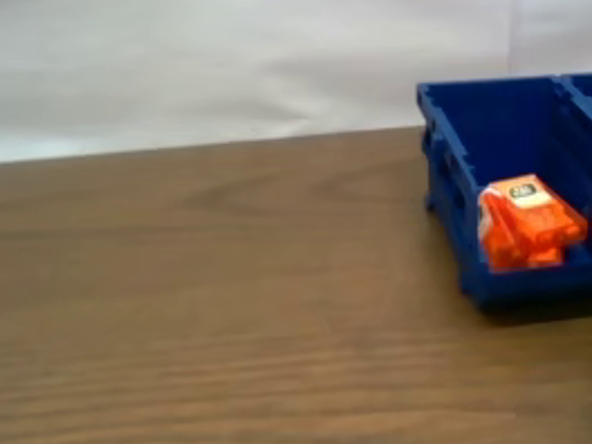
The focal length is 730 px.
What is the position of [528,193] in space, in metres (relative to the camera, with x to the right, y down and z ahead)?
(0.135, -0.016, 0.406)

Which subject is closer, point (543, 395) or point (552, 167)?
point (543, 395)

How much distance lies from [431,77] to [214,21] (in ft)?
0.572

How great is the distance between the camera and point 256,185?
0.551 m

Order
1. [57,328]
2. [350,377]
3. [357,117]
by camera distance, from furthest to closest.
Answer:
[357,117], [57,328], [350,377]

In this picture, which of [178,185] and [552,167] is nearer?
[552,167]

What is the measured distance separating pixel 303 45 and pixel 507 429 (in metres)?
0.356

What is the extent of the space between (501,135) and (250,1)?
0.215m

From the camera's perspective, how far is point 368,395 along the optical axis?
349 millimetres

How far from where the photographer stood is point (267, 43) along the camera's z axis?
57.5cm

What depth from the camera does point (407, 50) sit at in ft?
1.893

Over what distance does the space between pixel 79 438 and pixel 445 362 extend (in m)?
0.175

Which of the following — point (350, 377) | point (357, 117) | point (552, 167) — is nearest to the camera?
point (350, 377)

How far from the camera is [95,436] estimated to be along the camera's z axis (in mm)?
351

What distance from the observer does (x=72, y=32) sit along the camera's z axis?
0.574m

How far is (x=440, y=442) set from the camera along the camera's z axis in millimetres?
319

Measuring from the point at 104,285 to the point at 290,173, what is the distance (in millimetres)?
171

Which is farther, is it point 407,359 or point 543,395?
point 407,359

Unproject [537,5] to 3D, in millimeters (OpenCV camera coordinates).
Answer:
(192, -173, 559)

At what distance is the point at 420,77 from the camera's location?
58.8 centimetres

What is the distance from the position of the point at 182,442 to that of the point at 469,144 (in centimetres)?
27.5

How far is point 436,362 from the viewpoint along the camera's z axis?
36.4 centimetres

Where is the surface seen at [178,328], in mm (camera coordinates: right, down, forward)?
(-62, 58, 413)
